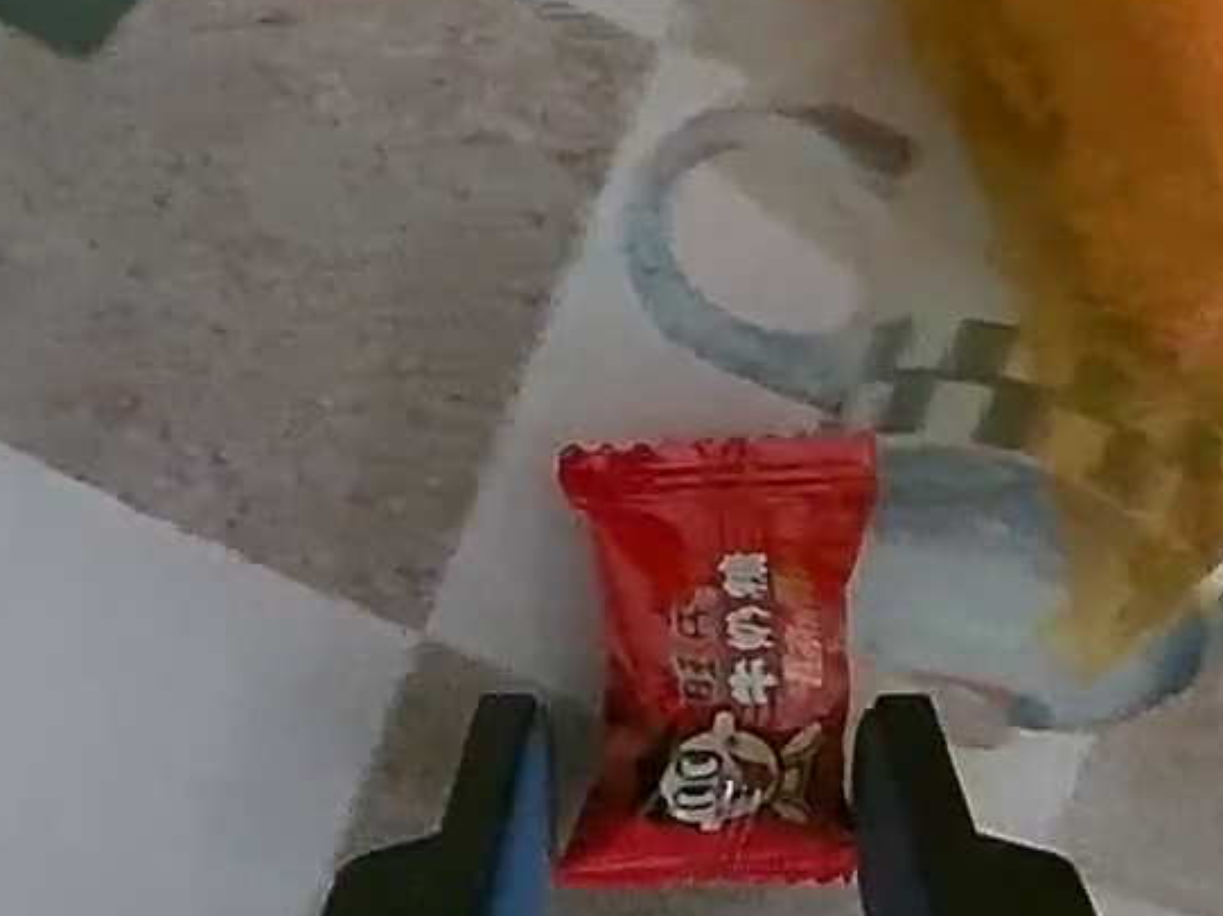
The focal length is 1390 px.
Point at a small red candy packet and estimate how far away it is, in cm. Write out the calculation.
Location: (725, 547)
Edge pixels: (716, 438), (716, 881)
Size in pixels = 881 - 438 = 443 px
True size ≈ 4.0 cm
Distance from the camera = focal length × true size / size in pixels = 1390 × 4.0 / 443 = 12.6 cm
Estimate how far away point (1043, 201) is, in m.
0.130
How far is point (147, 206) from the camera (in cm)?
12.8
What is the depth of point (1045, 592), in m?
0.135
